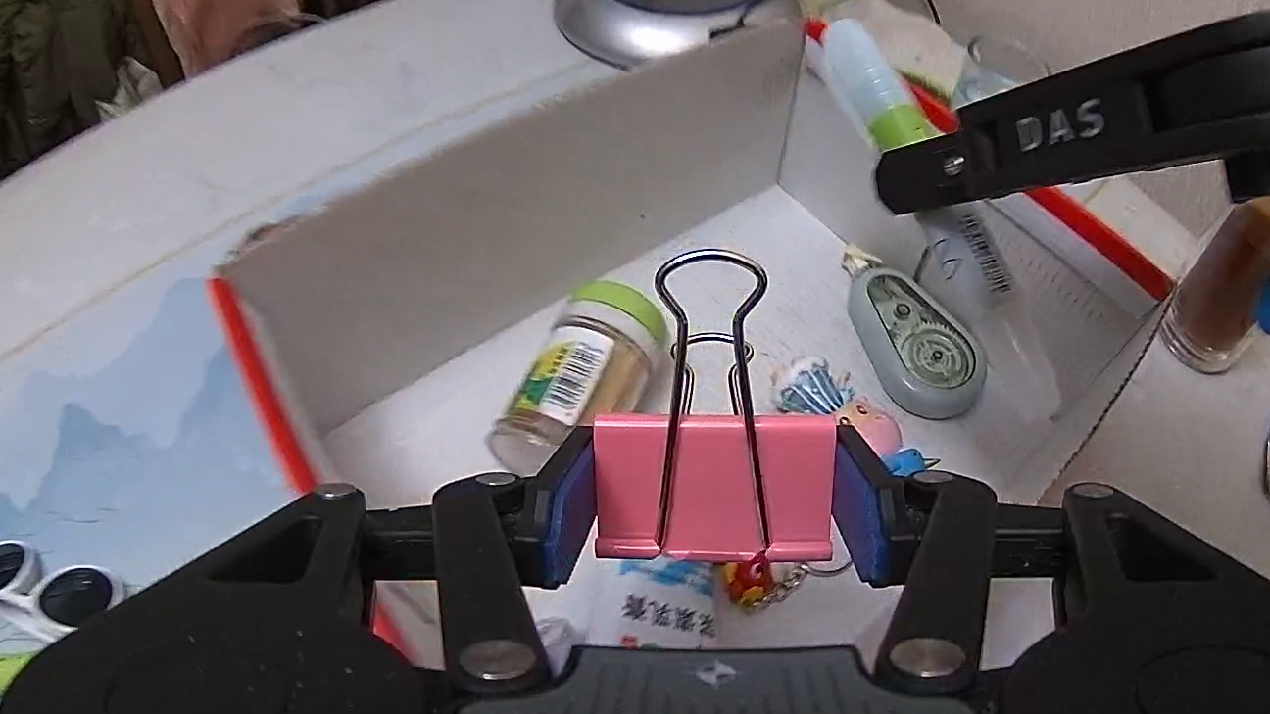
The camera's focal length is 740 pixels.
Question: Camera distance of the brown bottle? Give it in inches. No need to be exact. Answer in a sentence.
Answer: The brown bottle sits 13 in from the camera.

Question: What is the length of the correction tape at its widest or tallest, whichever is longer? Give it in inches. No need to be exact. Answer in a sentence.
Answer: Tip to tip, the correction tape measures about 3 in.

Question: If I drew a straight line from the brown bottle at pixel column 1227, row 292 to the table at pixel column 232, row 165, how long would it be? Give it in inches. No need to be exact. Answer in a sentence.
Answer: In the real scene, the brown bottle and the table are separated by 23 in, point to point.

Question: What is the depth value of the pink binder clip? Give it in inches. No need to be exact. Answer in a sentence.
Answer: The pink binder clip sits 5 in from the camera.

Question: Which is more close to camera, the red box or the table? Answer in a sentence.
Answer: Between the red box and the table, the one that comes first in depth is the red box.

